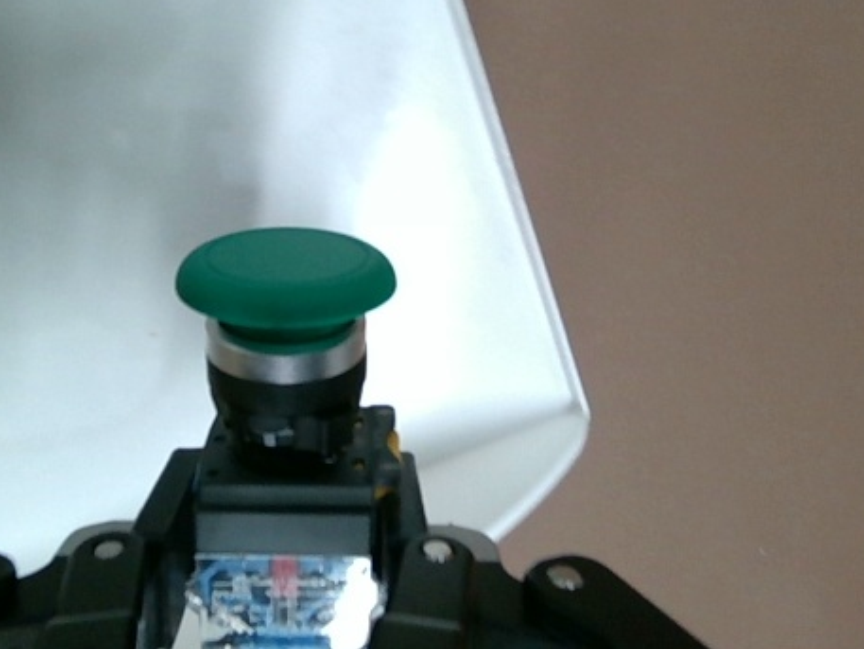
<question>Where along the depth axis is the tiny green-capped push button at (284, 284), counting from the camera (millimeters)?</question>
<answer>Around 133 millimeters.</answer>
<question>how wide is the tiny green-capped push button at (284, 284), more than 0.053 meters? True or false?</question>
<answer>False.</answer>
